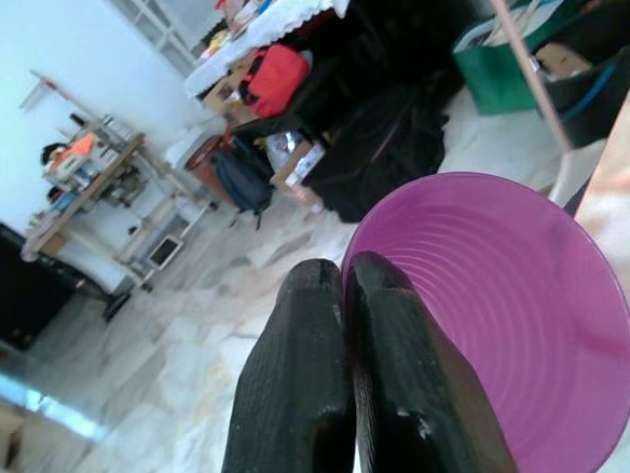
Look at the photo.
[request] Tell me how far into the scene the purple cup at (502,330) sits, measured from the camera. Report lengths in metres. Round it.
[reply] 0.13
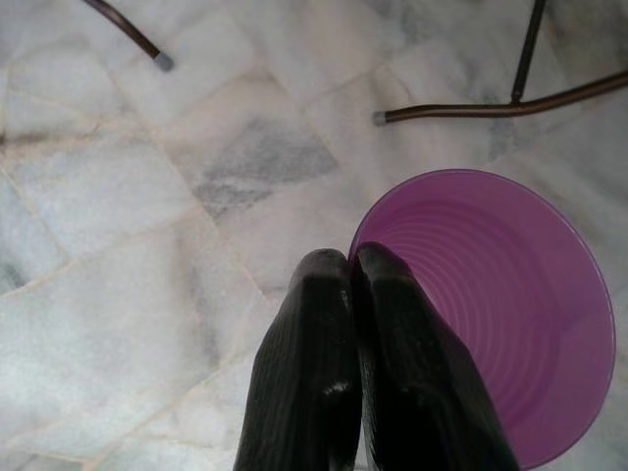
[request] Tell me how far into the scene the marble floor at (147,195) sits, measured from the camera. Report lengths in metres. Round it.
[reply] 0.72
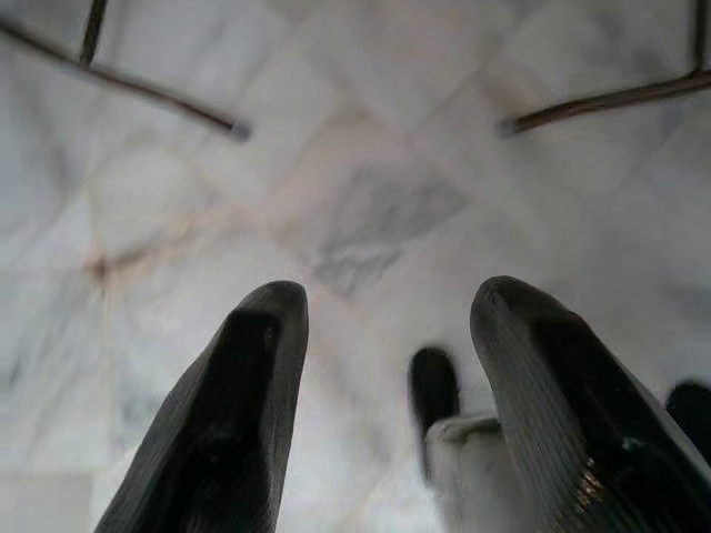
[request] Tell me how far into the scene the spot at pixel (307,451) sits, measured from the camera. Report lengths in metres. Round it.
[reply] 0.68
